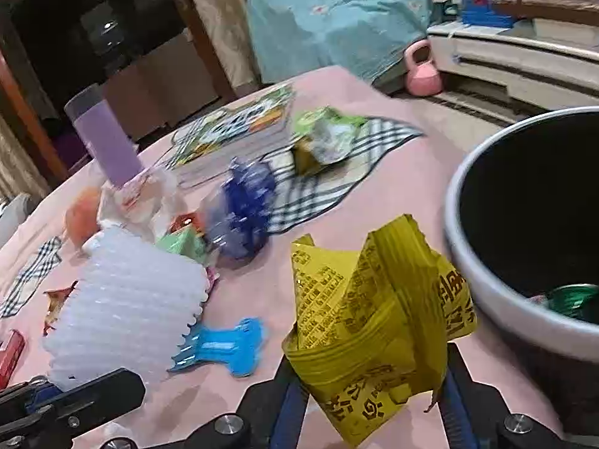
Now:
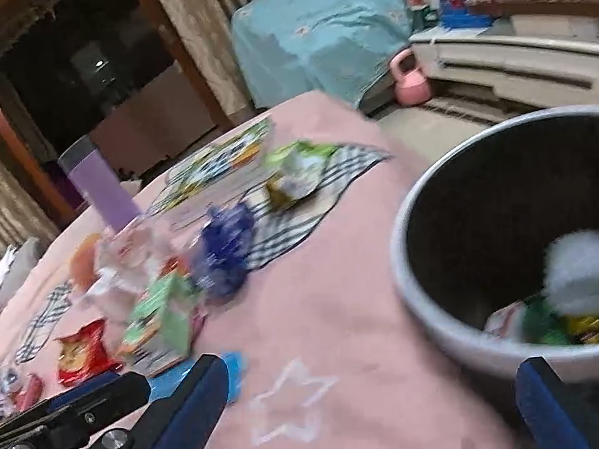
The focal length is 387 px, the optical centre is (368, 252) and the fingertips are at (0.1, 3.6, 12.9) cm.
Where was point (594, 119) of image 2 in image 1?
out of view
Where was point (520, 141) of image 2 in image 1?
[568, 131]
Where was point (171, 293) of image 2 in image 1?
[183, 250]
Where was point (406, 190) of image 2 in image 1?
[455, 162]
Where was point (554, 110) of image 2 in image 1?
[598, 106]
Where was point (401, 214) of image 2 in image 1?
[452, 183]
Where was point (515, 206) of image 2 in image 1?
[554, 195]
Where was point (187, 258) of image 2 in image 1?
[206, 213]
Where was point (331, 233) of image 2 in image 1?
[365, 201]
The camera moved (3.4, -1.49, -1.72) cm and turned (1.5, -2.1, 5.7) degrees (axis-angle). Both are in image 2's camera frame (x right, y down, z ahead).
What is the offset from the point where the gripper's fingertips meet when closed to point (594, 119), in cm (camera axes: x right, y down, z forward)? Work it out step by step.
Same point in image 1: out of view, so can't triangulate
Depth ≈ 23.1 cm
Right of the camera ≈ 16.2 cm
Down from the camera ≈ -9.5 cm
From the fingertips = (right, down, depth) − fingertips = (16.2, -9.5, 23.1) − (0.1, 3.6, 12.9) = (16.1, -13.1, 10.2) cm
Is that point where the fingertips would close? no
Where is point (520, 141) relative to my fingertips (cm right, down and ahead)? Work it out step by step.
Same point in image 1: (568, 131)
Lens distortion: too large to triangulate
Depth ≈ 26.5 cm
Right of the camera ≈ 11.4 cm
Down from the camera ≈ -8.3 cm
From the fingertips = (right, down, depth) − fingertips = (11.4, -8.3, 26.5) − (0.1, 3.6, 12.9) = (11.3, -11.9, 13.6) cm
Is that point where the fingertips would close? no
